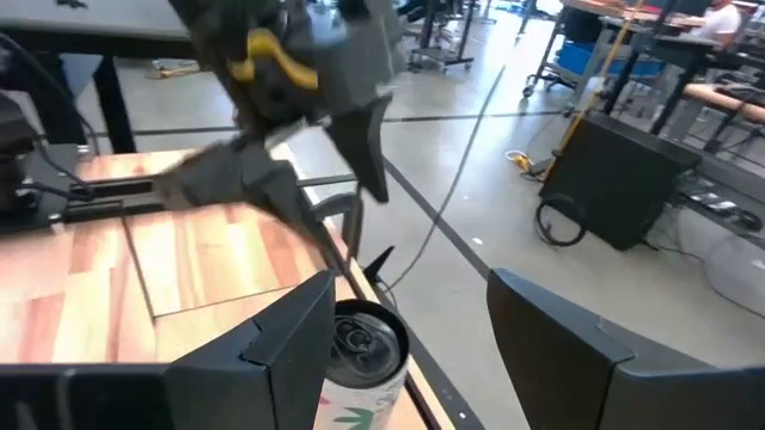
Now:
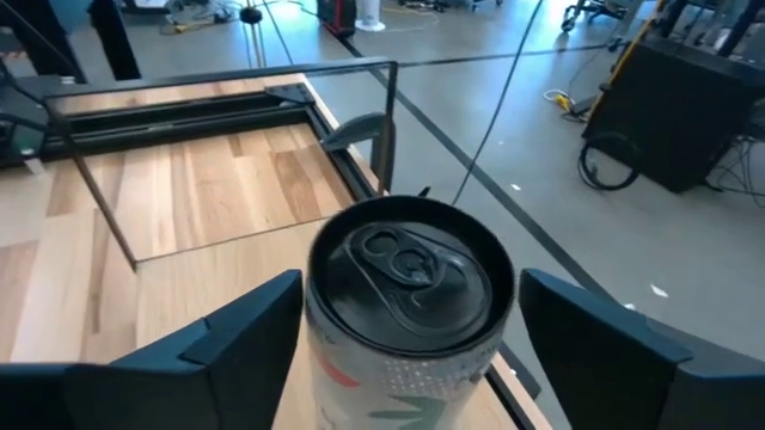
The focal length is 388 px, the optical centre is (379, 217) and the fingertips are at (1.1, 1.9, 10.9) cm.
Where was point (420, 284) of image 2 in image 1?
[361, 351]
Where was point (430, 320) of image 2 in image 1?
[366, 369]
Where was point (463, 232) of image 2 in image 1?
[386, 319]
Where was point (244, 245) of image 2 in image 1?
[240, 307]
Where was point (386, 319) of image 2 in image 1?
[346, 370]
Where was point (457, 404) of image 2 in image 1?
[381, 414]
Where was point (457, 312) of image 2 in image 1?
[380, 364]
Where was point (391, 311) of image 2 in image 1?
[347, 364]
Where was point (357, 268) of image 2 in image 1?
[332, 340]
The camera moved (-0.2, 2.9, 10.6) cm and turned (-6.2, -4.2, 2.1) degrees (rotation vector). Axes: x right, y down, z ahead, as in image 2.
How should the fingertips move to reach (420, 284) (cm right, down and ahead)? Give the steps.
In image 1: (361, 351)
Lens distortion: small
Without the rotation = (361, 351) rotated by (6.2, 4.2, -2.1) degrees = (394, 306)
Parallax in x = 394 − 420 = -26 px
Pixels from centre = 394 − 379 = 15 px
Depth = (focal length × move right − pixels from centre × move ahead) ÷ parallax = (388 × (-0.2) − 15 × 10.6) ÷ (-26) = (-77.6 − 159) ÷ (-26) = -236.6 ÷ (-26) = 9.1 cm
Right of the camera = (x − centre x) × depth ÷ focal length = (420 − 379) × 9.1 ÷ 388 = 1.0 cm
Down from the camera = (y − centre y) × depth ÷ focal length = (284 − 217) × 9.1 ÷ 388 = 1.6 cm
From the fingertips = (right, down, depth) − fingertips = (1.0, 1.6, 9.1) − (1.1, 1.9, 10.9) = (-0.1, -0.3, -1.8) cm
Would the fingertips close on that exact spot? yes
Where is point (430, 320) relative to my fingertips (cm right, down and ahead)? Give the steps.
In image 1: (366, 369)
Lens distortion: small
Without the rotation = (366, 369) rotated by (6.2, 4.2, -2.1) degrees = (399, 322)
Parallax in x = 399 − 430 = -31 px
Pixels from centre = 399 − 379 = 20 px
Depth = (focal length × move right − pixels from centre × move ahead) ÷ parallax = (388 × (-0.2) − 20 × 10.6) ÷ (-31) = (-77.6 − 212) ÷ (-31) = -289.6 ÷ (-31) = 9.3 cm
Right of the camera = (x − centre x) × depth ÷ focal length = (430 − 379) × 9.3 ÷ 388 = 1.2 cm
Down from the camera = (y − centre y) × depth ÷ focal length = (320 − 217) × 9.3 ÷ 388 = 2.5 cm
From the fingertips = (right, down, depth) − fingertips = (1.2, 2.5, 9.3) − (1.1, 1.9, 10.9) = (0.1, 0.6, -1.6) cm
Would the fingertips close on that exact spot? yes
